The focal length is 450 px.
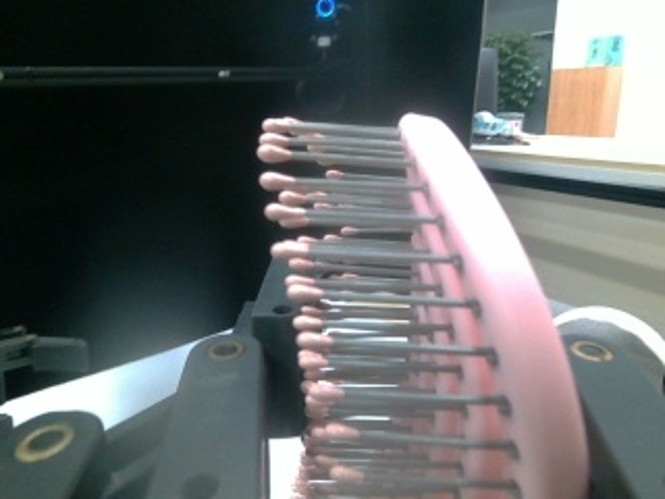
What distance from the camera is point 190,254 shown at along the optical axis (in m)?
1.436

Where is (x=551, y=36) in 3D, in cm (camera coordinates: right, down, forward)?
(205.9, -200.0, 417.1)

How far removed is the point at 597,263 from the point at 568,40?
141.44 inches

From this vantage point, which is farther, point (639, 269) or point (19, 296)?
point (639, 269)

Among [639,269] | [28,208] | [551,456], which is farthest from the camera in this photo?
[639,269]

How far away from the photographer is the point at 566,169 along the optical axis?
1.152 metres

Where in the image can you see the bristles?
(358, 312)

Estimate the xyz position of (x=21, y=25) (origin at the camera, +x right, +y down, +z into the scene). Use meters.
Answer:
(-0.723, -0.520, 1.054)

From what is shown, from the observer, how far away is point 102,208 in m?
1.246

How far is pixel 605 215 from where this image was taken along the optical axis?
1.336 meters

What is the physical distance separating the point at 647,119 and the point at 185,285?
400.9 centimetres

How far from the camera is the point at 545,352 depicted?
0.183 feet

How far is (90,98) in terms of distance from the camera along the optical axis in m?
1.162

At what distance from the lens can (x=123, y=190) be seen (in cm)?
126.7

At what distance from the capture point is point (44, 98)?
110.5 cm

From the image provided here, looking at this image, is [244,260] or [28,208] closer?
[28,208]

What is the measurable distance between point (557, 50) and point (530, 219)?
3477 mm

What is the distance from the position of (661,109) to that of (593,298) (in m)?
3.136
